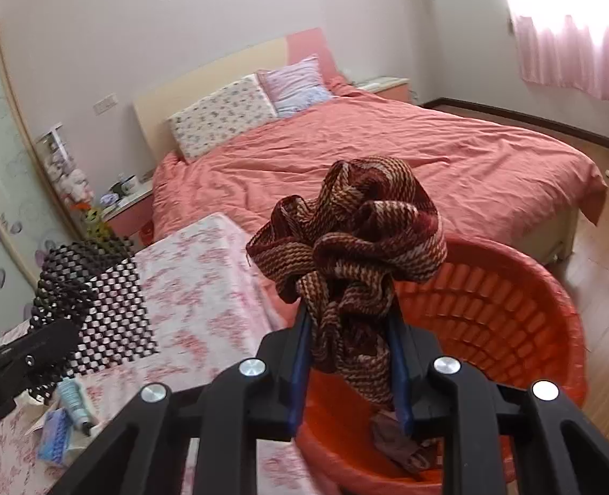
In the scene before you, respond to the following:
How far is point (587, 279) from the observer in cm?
91.1

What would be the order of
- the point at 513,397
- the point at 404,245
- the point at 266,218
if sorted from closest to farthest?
the point at 513,397 → the point at 404,245 → the point at 266,218

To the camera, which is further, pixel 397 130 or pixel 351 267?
pixel 397 130

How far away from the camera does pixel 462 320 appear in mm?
388

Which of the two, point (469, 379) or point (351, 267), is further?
point (351, 267)

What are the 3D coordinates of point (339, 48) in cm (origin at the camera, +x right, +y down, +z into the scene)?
(24.0, -160.3, 230.5)

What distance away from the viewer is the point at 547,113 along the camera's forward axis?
1809 millimetres

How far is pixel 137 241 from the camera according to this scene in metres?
2.019

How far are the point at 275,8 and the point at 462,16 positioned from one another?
156.3cm

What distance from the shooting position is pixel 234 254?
472mm

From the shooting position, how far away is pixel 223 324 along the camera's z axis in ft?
1.125

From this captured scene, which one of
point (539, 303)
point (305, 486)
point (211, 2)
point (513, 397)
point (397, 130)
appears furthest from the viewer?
point (211, 2)

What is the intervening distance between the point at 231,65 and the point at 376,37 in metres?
1.289

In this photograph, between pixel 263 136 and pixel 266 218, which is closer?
pixel 266 218

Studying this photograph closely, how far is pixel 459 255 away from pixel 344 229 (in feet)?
0.894

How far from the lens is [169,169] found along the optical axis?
6.117 ft

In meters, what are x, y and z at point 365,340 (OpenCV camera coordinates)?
(0.020, 0.032, 0.107)

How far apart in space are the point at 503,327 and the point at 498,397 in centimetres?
32.8

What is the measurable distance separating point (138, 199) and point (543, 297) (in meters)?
2.135

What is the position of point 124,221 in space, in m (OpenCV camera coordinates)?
(-1.202, -0.150, 1.938)

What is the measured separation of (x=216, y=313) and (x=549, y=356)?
350 mm

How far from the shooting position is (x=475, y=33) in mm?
2016

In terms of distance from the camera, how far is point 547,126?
1.862m
